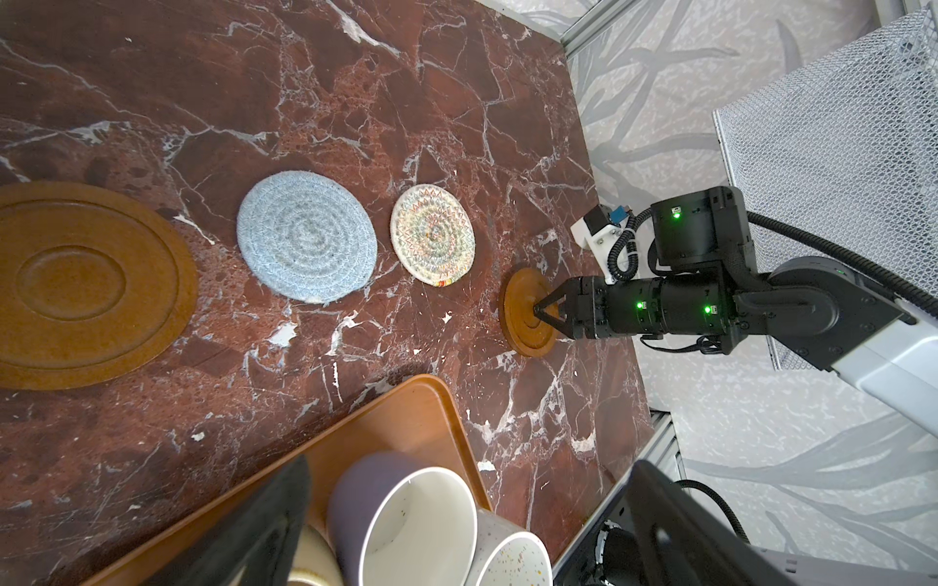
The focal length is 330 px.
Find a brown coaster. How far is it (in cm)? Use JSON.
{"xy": [99, 279], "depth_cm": 19.4}
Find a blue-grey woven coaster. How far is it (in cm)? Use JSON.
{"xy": [308, 242], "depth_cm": 27.2}
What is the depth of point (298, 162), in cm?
28.3
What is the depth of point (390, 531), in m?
0.276
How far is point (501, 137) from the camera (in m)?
0.461
